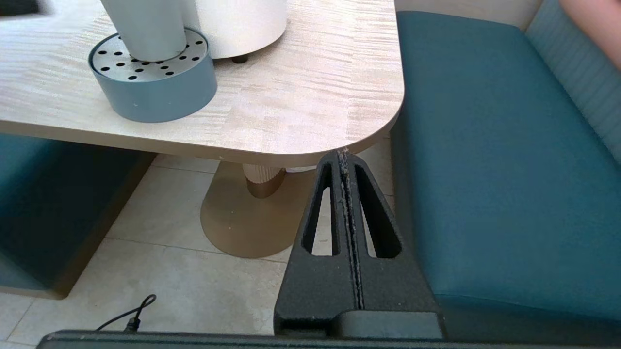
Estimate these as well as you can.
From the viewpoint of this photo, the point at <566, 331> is 57.0 cm away.
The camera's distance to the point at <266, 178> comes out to 108.9 cm.
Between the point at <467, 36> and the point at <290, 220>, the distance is 91.3 cm.
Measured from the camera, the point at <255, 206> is 111.5 cm away.
